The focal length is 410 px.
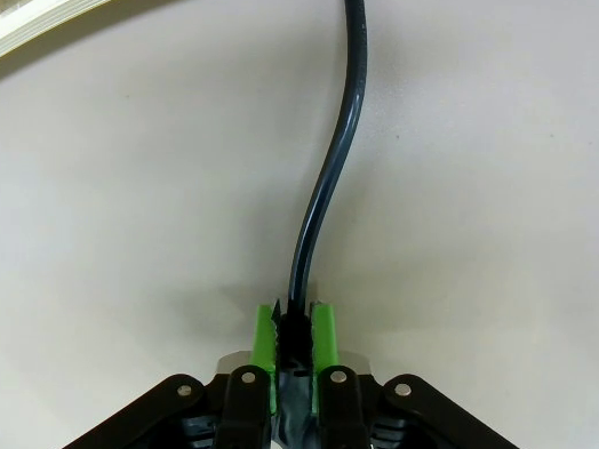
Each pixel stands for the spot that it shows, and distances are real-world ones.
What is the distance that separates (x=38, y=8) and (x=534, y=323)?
0.217m

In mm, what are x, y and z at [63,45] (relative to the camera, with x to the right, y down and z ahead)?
(-99, -76, 143)

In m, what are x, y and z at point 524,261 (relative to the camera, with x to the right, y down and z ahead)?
(0.092, 0.015, 0.152)

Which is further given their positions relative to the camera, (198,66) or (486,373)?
(486,373)

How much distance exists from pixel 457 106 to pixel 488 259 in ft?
0.200

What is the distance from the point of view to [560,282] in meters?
0.153

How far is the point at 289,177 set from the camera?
15.2 centimetres

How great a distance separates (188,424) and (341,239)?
90mm

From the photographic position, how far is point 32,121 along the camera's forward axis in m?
0.155

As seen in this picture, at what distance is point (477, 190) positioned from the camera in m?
0.146

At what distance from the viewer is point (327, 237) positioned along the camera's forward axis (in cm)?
15.7

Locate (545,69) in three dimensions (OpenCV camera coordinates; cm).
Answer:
(9.4, -5.8, 12.9)

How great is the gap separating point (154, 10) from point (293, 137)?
0.073m

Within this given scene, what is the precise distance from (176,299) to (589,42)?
20.3cm

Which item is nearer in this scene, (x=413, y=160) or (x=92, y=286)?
(x=413, y=160)

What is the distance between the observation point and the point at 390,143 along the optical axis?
0.474ft

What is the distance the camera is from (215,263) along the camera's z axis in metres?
0.165

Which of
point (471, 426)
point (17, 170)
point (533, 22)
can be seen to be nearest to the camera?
point (471, 426)

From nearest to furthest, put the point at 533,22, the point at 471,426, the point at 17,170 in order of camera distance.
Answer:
the point at 471,426 < the point at 533,22 < the point at 17,170

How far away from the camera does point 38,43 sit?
144mm

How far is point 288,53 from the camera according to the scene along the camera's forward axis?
138mm

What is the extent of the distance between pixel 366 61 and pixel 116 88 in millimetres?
97

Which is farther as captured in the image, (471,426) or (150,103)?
(150,103)
